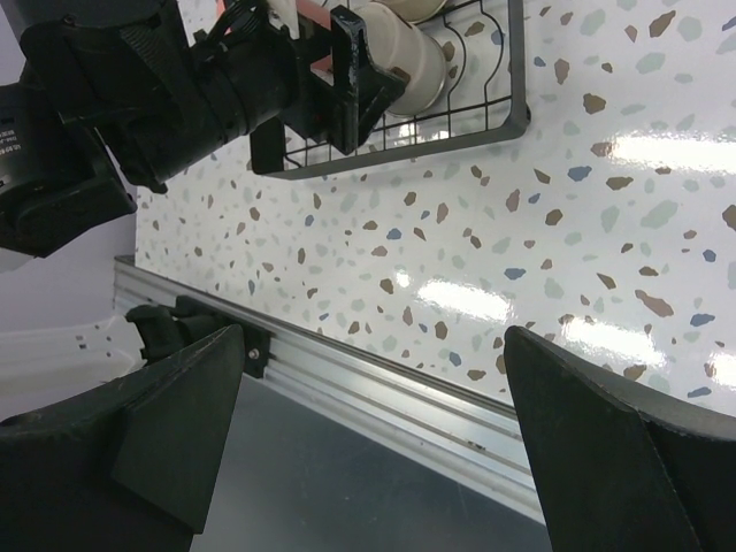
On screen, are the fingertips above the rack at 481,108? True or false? False
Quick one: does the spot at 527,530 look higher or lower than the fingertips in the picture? Lower
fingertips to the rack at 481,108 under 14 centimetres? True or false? False
